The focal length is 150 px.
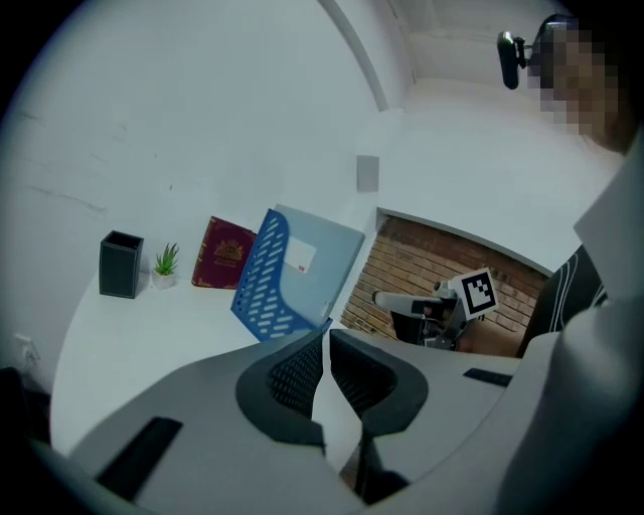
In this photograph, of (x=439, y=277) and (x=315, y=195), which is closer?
(x=315, y=195)

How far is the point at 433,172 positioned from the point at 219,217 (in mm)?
1114

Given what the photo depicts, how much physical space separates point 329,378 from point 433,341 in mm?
256

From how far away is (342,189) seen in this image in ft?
2.673

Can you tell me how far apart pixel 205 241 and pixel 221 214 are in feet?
0.324

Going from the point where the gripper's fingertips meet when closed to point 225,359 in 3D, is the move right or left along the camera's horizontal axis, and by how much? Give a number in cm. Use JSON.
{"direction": "left", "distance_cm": 5.5}

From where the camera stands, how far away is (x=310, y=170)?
0.609 m

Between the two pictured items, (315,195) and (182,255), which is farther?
(315,195)

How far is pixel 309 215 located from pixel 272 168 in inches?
12.54

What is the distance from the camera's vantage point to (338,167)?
2.403ft

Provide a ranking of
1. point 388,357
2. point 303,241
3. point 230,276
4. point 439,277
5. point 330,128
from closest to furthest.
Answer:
point 388,357 < point 303,241 < point 230,276 < point 330,128 < point 439,277

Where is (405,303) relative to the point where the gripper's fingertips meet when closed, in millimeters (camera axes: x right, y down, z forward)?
(113, 15, 93)

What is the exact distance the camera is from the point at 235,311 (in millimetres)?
375

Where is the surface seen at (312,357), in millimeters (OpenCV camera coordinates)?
(-7, 65, 88)

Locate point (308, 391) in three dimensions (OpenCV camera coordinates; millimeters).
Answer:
(-10, 88, 80)

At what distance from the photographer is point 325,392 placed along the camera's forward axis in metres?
0.261

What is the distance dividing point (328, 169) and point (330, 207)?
19.7cm

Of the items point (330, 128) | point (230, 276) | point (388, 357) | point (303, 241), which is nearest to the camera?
point (388, 357)

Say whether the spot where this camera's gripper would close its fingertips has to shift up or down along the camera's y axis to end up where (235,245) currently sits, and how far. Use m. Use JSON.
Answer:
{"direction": "up", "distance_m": 0.089}

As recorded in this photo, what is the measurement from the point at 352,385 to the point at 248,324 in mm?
358

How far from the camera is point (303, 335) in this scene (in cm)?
9.5

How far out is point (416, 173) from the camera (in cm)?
78.6

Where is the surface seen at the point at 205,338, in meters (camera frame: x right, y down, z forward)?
(-0.249, 0.173, 0.252)

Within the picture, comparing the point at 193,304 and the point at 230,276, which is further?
the point at 230,276

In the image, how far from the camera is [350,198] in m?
0.902

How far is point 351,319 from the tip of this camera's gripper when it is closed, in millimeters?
970

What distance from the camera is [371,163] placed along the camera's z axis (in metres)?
0.775
